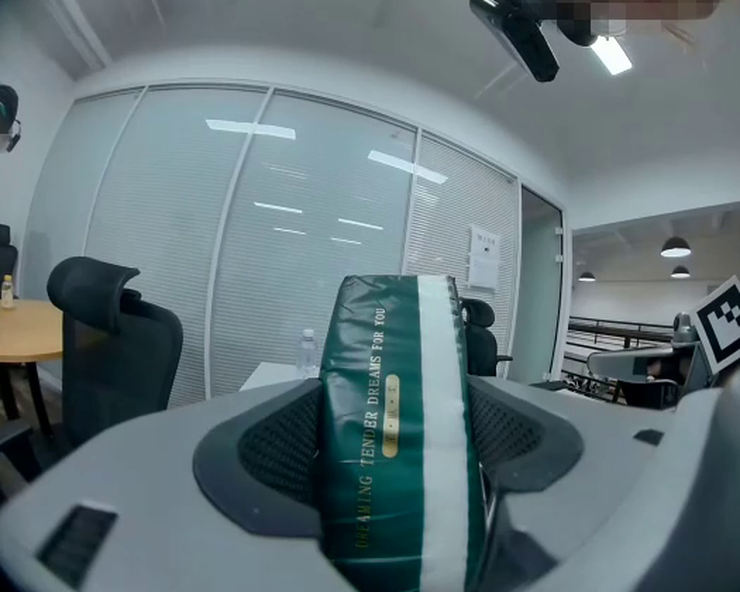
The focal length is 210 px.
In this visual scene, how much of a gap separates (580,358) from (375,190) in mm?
3734

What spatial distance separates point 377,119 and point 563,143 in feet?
8.754

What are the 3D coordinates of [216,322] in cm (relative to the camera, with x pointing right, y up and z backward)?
(-85.7, -15.5, -107.0)

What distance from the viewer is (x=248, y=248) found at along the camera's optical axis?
3.592 feet

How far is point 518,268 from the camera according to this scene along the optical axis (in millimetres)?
1567

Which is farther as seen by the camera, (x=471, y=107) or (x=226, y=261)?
(x=471, y=107)

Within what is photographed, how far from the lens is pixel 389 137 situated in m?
1.254

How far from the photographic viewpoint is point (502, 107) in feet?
4.922

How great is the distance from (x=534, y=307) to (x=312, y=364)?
238.6 centimetres

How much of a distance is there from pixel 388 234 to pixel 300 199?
22.29 inches

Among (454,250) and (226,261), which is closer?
(226,261)

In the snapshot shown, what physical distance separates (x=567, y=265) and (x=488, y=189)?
1404 millimetres

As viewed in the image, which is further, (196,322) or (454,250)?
(454,250)

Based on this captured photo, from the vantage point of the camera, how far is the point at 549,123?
5.215 feet

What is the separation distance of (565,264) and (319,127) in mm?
2749

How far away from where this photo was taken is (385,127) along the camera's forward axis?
48.95 inches

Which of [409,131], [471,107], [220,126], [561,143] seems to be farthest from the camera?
[561,143]

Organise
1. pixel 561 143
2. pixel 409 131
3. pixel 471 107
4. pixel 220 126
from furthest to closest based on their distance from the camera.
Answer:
pixel 561 143 → pixel 471 107 → pixel 409 131 → pixel 220 126

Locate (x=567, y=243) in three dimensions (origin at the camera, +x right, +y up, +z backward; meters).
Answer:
(2.260, 0.577, -1.813)

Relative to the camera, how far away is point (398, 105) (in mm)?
1262

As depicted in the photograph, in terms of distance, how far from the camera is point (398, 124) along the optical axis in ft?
4.147

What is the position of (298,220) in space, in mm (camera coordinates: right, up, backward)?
(-416, 425, -1151)

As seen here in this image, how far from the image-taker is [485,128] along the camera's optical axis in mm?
1465
